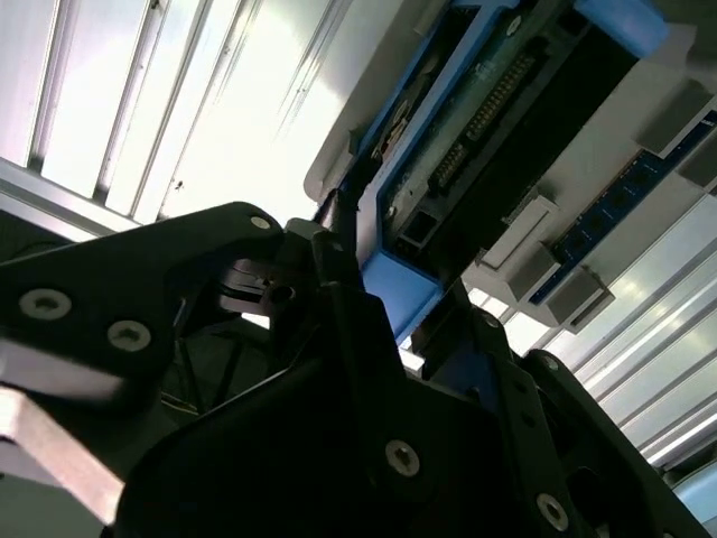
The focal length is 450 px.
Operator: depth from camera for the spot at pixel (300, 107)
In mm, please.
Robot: 249 millimeters from the camera.
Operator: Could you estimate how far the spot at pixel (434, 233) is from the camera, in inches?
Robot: Roughly 4.4 inches.
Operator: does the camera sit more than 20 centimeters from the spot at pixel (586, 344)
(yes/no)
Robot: Yes.
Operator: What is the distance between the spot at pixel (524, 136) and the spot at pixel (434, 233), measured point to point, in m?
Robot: That's roughly 0.031 meters.
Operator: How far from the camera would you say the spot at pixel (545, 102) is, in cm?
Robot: It's about 9.4 centimeters away.
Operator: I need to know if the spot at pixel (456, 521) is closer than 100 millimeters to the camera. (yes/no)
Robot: Yes.
